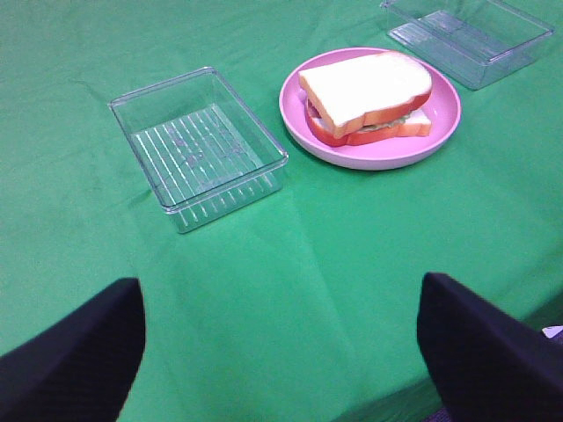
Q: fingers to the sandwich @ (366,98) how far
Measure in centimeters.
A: Roughly 39.7 centimeters.
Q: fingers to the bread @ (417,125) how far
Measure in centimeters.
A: Roughly 42.4 centimeters.
